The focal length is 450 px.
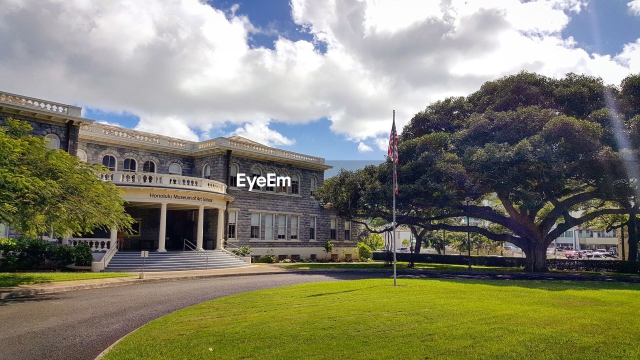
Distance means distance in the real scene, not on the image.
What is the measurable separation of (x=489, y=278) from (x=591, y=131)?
9291mm

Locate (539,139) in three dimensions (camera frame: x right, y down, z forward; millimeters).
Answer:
(11642, -2137, 23781)

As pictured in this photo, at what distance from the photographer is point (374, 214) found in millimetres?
31906

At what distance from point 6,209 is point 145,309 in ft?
16.7

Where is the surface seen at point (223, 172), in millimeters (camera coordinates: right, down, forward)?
(-7284, -583, 33719)

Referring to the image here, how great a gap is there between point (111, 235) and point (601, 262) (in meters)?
33.4

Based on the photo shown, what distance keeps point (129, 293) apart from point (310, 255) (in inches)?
958

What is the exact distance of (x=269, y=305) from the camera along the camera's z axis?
1169cm

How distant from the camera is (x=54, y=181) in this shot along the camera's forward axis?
589 inches

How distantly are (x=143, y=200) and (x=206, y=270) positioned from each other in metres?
5.65

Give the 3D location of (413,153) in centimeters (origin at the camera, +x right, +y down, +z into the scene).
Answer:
(602, -172, 2875)

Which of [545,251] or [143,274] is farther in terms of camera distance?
[545,251]

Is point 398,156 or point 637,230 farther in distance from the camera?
point 637,230

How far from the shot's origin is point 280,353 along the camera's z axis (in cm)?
685

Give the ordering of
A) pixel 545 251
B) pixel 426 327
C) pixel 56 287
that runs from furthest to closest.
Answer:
pixel 545 251, pixel 56 287, pixel 426 327

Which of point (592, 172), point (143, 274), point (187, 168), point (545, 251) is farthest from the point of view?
point (187, 168)

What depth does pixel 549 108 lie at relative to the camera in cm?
2828

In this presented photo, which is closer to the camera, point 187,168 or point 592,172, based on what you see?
point 592,172

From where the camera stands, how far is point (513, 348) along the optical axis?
6766mm

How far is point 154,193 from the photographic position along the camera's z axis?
2664 centimetres

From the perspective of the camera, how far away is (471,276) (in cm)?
2356

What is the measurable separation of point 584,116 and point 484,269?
1311 cm

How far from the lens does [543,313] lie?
9.36 meters
